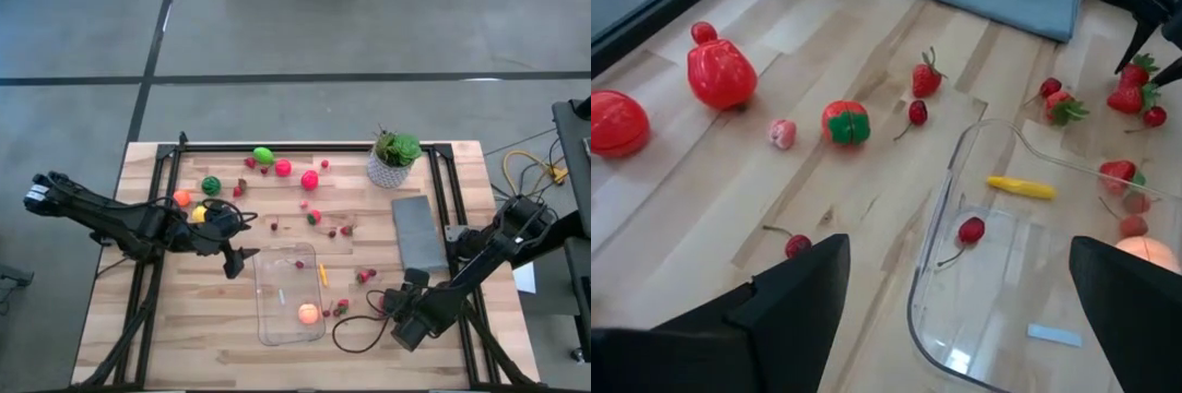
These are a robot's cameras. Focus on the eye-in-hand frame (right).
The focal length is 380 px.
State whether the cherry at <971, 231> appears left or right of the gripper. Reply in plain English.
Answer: To line up with the cherry at <971, 231>, the gripper must shift right.
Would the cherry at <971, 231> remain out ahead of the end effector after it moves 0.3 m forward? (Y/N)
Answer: N
